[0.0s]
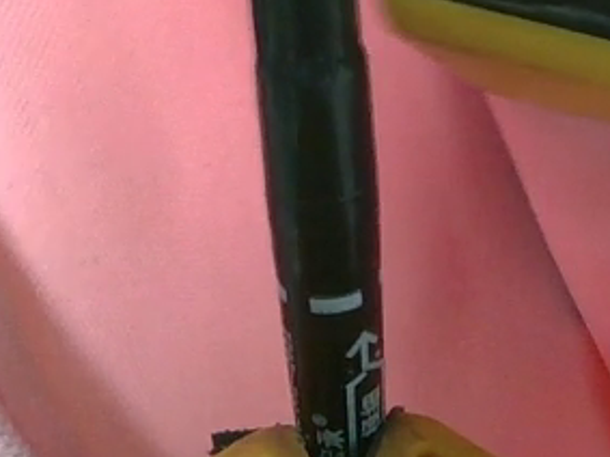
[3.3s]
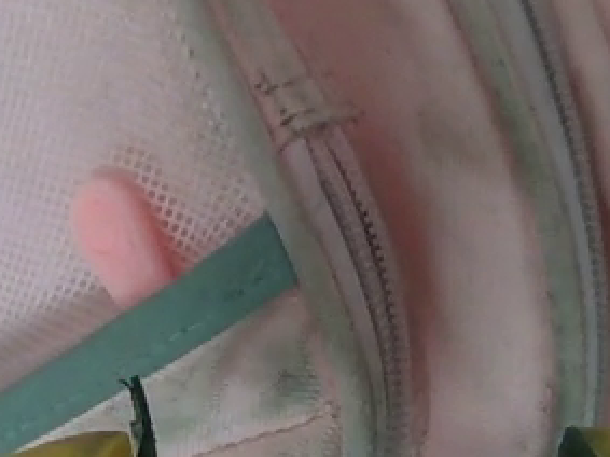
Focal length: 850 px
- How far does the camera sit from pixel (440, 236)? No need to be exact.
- about 13cm
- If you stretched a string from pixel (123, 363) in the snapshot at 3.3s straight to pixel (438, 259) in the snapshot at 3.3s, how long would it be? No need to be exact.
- about 5cm
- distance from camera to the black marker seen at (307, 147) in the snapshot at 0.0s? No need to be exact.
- about 7cm
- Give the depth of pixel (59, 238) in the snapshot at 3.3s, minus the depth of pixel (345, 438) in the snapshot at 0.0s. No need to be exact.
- 5cm
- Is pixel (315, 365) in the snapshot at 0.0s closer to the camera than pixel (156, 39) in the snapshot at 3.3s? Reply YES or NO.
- YES
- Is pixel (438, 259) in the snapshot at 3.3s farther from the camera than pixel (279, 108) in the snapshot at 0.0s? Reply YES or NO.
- YES
